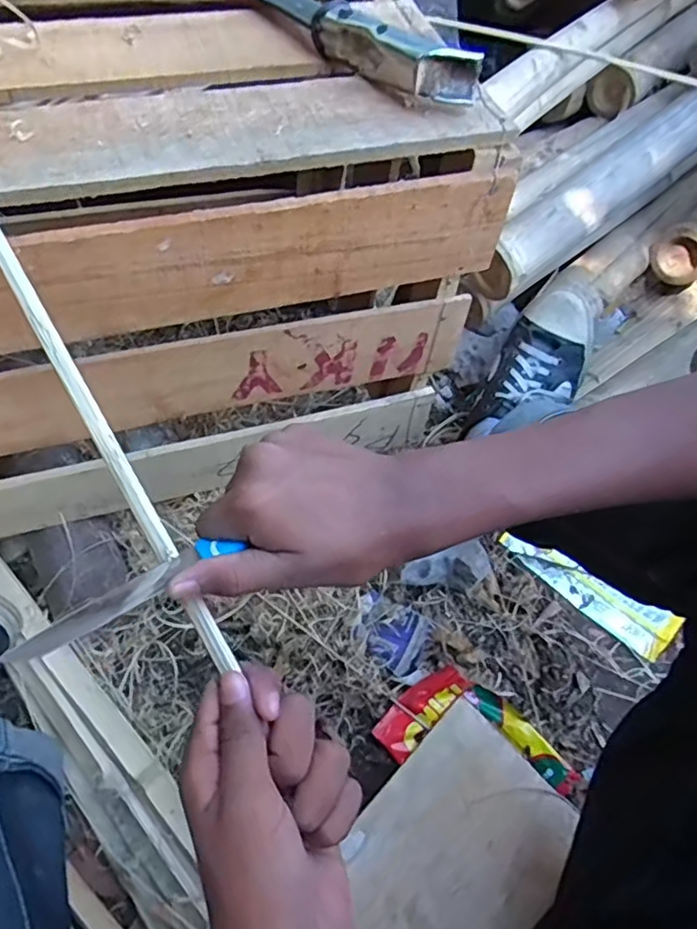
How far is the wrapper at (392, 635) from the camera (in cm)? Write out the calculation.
Endpoints: (355, 621), (423, 652)
Actual span ≈ 8.1 cm
Span in the image = √((423 − 355)² + (652 − 621)²) = 75 px
Focal length ≈ 610 px
Depth = focal length × actual span / span in the image = 610 × 8.1 / 75 = 65.9 cm
